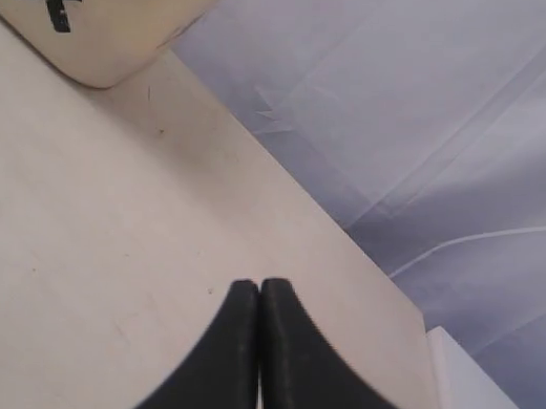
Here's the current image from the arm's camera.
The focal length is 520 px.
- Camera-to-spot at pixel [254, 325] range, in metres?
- Around 0.095 m.
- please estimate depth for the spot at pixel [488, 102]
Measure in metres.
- Around 0.716 m.
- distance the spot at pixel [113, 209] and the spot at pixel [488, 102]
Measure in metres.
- Around 0.547 m.
